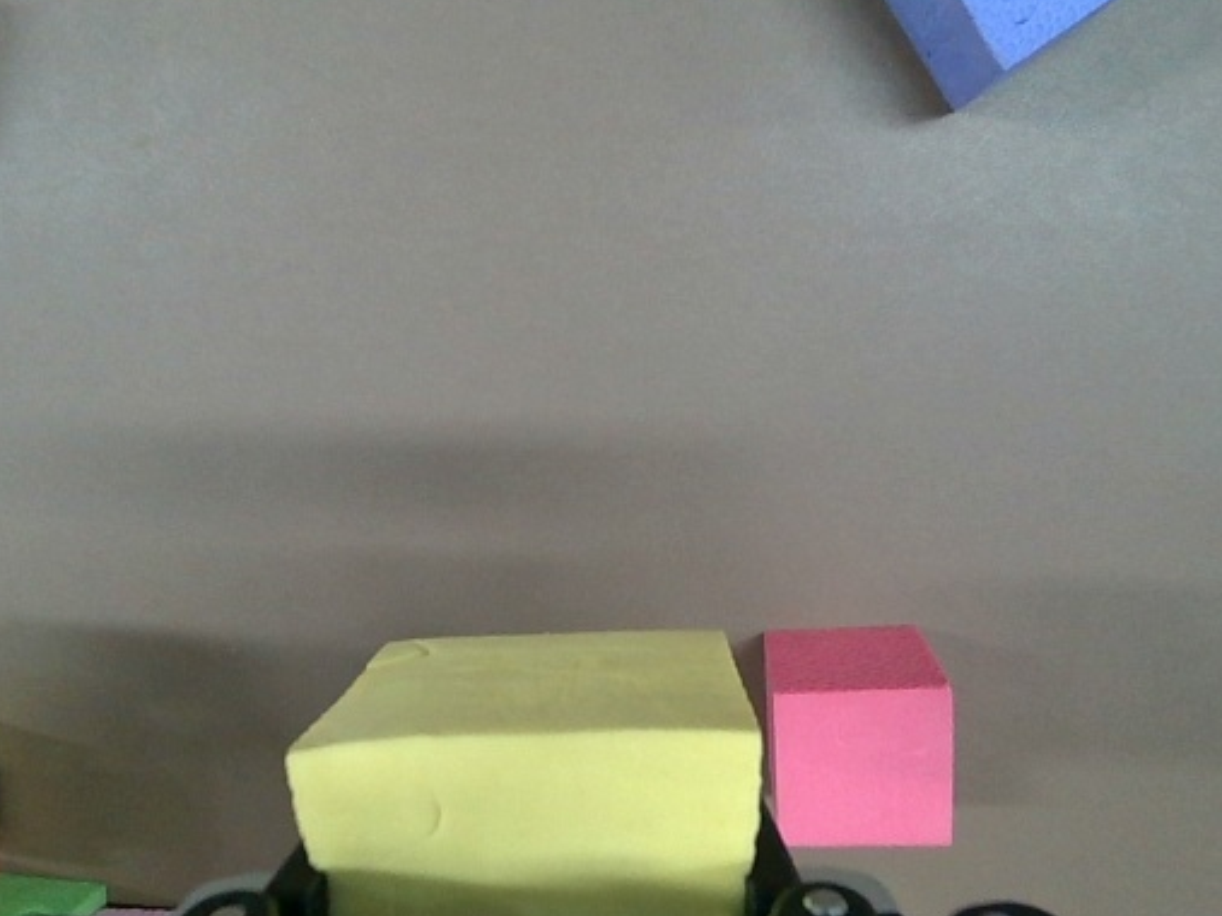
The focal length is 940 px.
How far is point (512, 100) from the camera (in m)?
0.348
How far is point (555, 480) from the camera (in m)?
0.374
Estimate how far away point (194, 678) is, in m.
0.410
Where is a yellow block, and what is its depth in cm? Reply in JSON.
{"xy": [529, 808], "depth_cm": 12.2}
